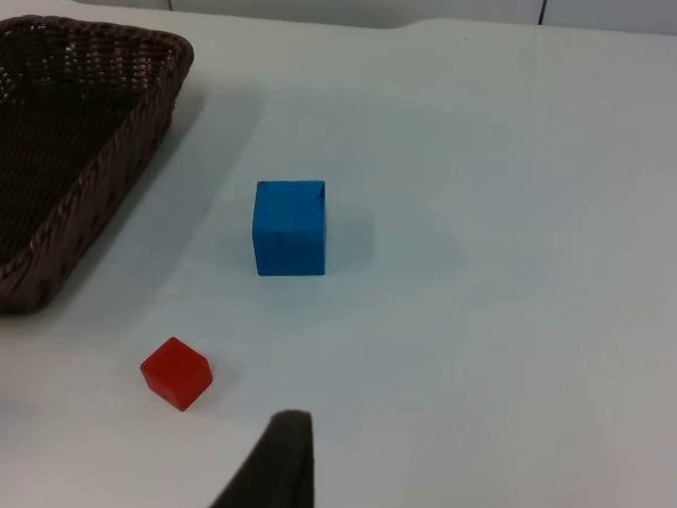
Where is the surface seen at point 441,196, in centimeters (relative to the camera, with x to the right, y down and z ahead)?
(8.3, -4.6, 56.4)

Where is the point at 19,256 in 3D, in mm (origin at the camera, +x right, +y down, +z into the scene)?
(-196, 2, 433)

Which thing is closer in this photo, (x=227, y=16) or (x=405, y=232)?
(x=405, y=232)

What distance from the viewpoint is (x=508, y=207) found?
0.555 meters

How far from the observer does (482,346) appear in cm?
46.6

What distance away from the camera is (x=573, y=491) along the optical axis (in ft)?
1.309

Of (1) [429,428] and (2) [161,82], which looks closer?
(1) [429,428]

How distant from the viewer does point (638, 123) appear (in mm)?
622

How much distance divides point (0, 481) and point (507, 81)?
1.743 feet

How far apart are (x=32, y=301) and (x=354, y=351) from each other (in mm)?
216

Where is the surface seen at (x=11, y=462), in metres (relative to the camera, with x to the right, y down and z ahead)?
(-0.193, 0.124, 0.415)

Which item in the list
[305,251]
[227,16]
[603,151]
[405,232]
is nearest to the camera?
[305,251]

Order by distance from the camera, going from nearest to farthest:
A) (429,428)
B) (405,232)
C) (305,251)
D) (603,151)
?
(429,428) < (305,251) < (405,232) < (603,151)

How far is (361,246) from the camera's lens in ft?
1.735

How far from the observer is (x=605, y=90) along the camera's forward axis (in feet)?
2.152

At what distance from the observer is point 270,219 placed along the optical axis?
1.559 ft

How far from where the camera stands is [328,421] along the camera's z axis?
43.0 cm

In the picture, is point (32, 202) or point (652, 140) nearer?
point (32, 202)

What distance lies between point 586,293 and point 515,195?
0.351 ft

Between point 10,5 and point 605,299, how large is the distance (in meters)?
0.672

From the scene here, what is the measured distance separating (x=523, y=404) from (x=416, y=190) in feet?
0.671

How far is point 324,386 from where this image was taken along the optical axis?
447mm

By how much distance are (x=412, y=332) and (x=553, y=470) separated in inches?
4.90
